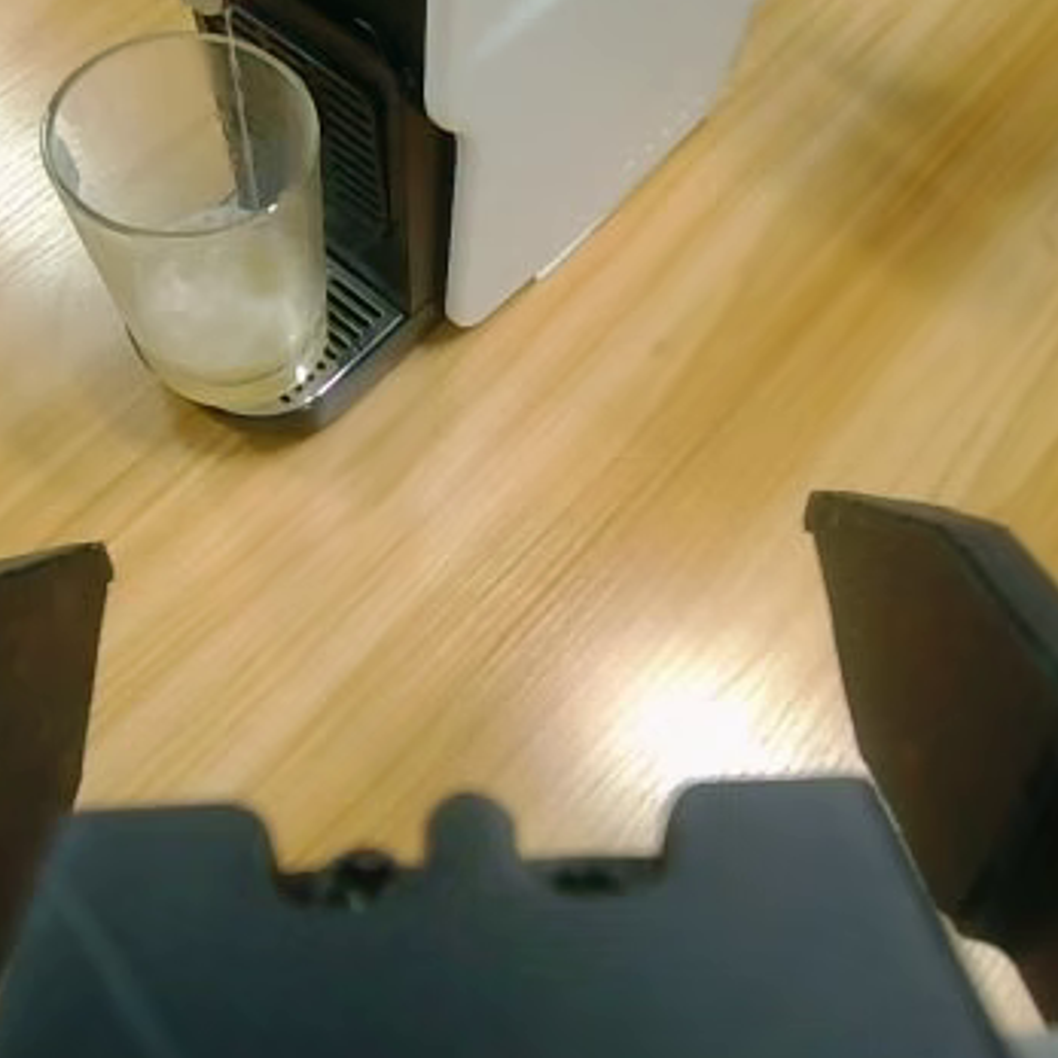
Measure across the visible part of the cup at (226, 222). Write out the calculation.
True size ≈ 6.5 cm
Opposite edges: (77, 229), (321, 219)
Apparent size = sqrt((321 - 77)^2 + (229 - 219)^2) = 244 px
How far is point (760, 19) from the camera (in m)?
0.428
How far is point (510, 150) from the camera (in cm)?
27.9
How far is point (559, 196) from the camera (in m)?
0.331
